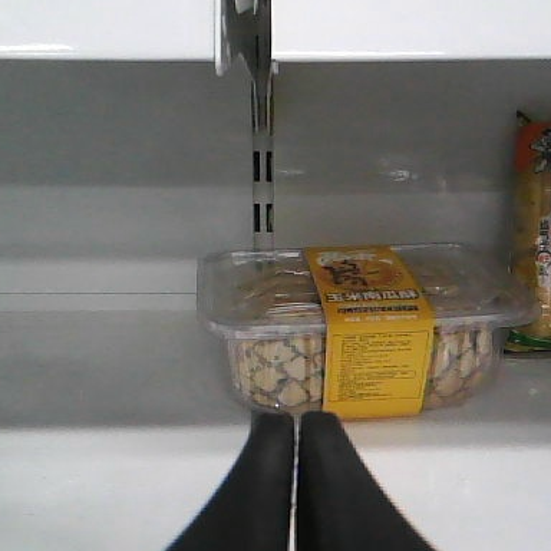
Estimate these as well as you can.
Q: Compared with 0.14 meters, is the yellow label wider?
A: No.
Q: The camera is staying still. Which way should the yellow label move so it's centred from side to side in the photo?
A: left
